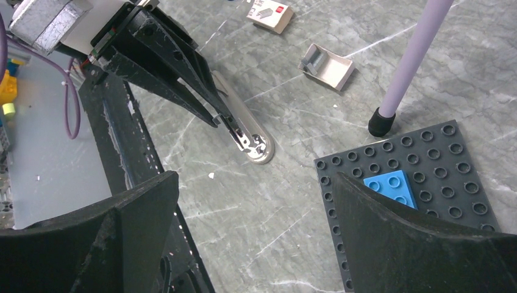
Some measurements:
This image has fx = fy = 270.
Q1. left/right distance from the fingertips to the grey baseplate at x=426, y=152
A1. right: 14.5 centimetres

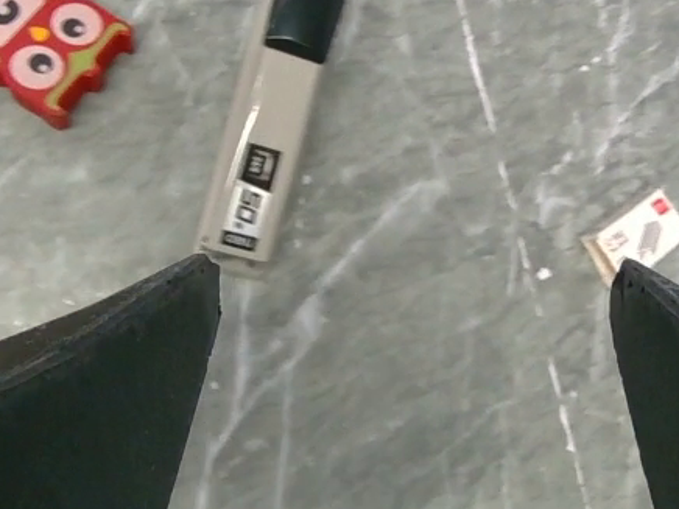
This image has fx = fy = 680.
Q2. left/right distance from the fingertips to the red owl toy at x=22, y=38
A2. left: 15.4 centimetres

